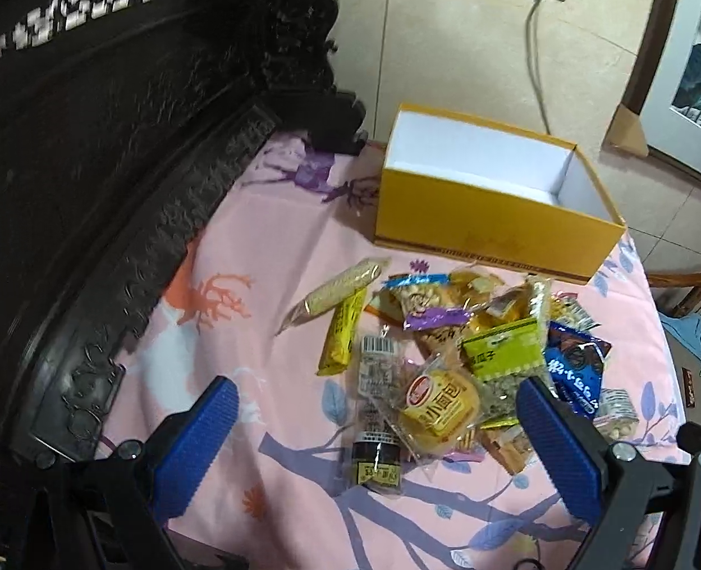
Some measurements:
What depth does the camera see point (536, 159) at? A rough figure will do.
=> 51 centimeters
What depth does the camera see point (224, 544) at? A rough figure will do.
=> 23 centimeters
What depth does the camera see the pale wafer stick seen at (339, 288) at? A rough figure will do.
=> 36 centimeters
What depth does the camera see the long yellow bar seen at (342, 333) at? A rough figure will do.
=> 35 centimeters
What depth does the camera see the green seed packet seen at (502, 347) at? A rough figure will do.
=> 31 centimeters
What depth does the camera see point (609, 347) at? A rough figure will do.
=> 31 centimeters
